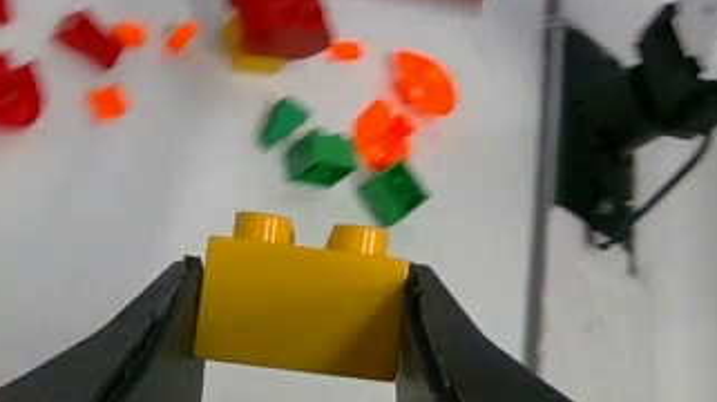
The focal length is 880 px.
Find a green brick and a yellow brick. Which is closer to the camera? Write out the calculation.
Green brick: pixel (392, 195), depth ≈ 54.7 cm
Yellow brick: pixel (282, 304), depth ≈ 13.2 cm
Compare the depths: 13.2 < 54.7
Answer: yellow brick
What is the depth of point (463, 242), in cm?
59.5
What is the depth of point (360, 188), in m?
0.55
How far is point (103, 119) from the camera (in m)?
0.46
